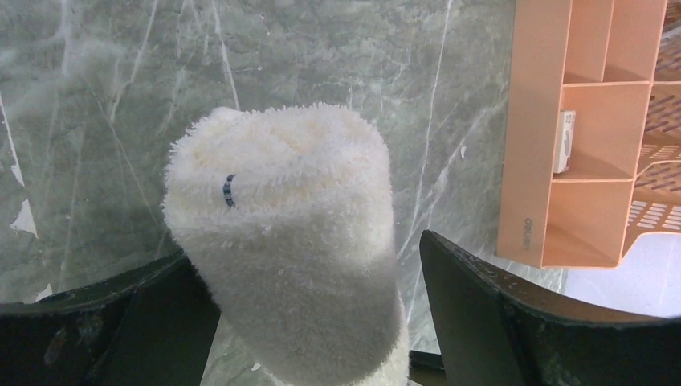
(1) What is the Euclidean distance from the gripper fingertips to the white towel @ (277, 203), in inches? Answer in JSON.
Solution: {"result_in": 2.5}
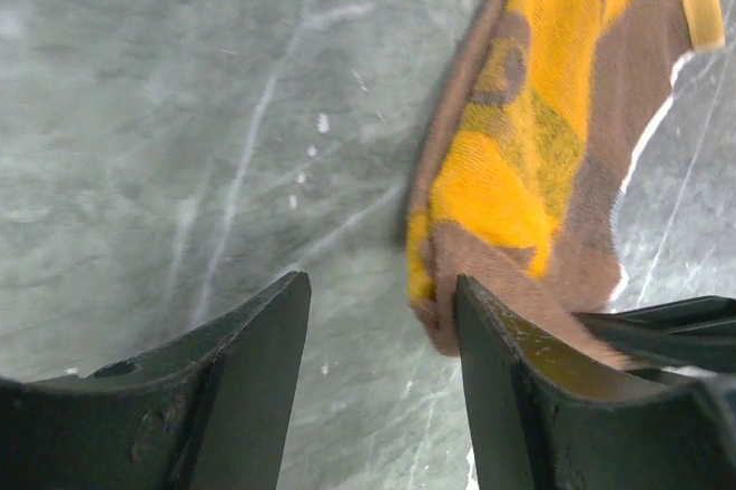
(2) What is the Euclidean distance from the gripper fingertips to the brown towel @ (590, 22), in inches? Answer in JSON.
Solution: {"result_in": 6.6}
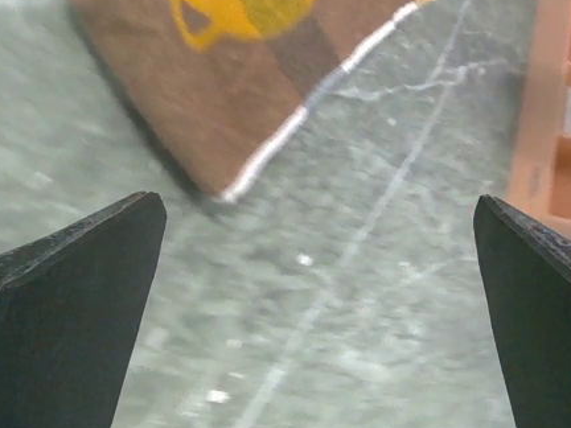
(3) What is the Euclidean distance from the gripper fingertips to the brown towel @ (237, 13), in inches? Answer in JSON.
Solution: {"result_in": 8.2}
